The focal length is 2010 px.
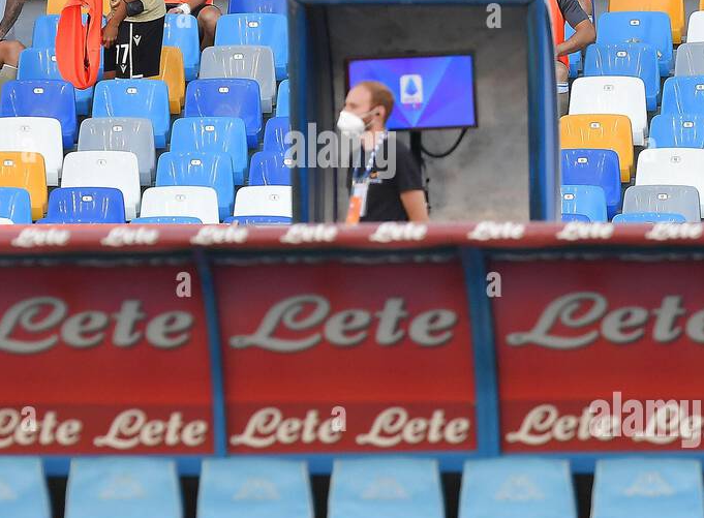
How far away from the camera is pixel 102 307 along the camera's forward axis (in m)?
7.98

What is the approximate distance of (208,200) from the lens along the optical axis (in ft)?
40.3

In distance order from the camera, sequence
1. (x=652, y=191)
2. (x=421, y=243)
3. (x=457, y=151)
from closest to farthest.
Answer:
1. (x=421, y=243)
2. (x=457, y=151)
3. (x=652, y=191)

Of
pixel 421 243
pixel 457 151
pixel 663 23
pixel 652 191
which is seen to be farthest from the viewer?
pixel 663 23

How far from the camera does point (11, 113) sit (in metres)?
13.7

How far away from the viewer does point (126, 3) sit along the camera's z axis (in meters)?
13.6

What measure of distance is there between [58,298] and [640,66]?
667 centimetres

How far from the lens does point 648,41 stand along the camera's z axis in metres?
14.2

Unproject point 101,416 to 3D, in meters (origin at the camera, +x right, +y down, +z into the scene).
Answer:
(-1.00, 0.63, 8.04)

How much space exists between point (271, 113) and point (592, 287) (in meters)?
6.39

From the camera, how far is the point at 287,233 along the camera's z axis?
7569mm

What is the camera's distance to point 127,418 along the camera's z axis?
8.04m

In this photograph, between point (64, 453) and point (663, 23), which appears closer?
point (64, 453)

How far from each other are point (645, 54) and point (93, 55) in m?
3.77

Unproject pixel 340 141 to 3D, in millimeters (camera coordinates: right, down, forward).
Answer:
(-51, -529, 9019)

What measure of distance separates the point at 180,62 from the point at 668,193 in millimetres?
3838

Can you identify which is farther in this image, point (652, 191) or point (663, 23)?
point (663, 23)

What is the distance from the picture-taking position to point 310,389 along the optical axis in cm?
802

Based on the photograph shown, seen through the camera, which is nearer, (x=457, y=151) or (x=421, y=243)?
(x=421, y=243)

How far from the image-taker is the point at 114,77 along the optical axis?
1398 cm

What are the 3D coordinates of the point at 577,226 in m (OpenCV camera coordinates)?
(0.84, -0.12, 7.49)

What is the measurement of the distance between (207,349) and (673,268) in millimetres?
1865

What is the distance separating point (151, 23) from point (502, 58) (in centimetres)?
527
